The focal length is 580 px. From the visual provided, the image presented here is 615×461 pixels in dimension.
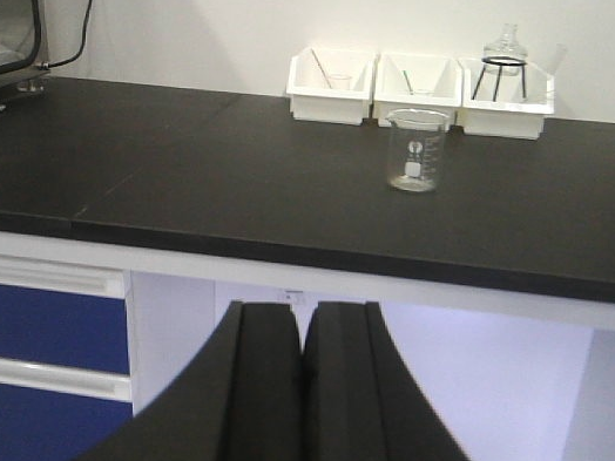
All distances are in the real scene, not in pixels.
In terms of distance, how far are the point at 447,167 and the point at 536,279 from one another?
31.4 cm

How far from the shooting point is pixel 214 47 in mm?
1268

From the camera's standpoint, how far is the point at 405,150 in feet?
2.438

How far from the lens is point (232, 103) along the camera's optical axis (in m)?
1.197

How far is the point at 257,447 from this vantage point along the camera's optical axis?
83 mm

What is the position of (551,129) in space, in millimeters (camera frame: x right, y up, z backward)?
(461, 192, -1094)

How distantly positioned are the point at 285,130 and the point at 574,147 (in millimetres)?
492

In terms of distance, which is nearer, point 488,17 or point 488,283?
point 488,283

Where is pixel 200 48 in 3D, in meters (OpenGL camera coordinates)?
(-0.238, 0.405, -1.272)

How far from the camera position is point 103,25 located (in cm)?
127.6

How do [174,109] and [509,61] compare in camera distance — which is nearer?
[509,61]

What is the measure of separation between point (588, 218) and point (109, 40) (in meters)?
1.062

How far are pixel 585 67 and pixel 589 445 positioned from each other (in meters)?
0.750

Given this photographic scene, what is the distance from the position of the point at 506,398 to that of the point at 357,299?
0.386 m

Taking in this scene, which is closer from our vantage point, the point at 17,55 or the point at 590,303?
the point at 590,303

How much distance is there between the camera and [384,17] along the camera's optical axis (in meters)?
1.202

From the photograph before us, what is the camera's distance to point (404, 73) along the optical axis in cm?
122.7

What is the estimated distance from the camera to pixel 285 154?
0.898 meters

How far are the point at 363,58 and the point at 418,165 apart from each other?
0.557 m

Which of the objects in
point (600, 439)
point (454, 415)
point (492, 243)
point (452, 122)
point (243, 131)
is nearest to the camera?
point (492, 243)

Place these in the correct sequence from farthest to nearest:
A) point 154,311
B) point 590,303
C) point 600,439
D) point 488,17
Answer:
point 488,17 > point 600,439 > point 154,311 > point 590,303

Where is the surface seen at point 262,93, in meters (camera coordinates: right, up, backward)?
(-0.102, 0.311, -1.299)

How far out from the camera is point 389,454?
0.078m
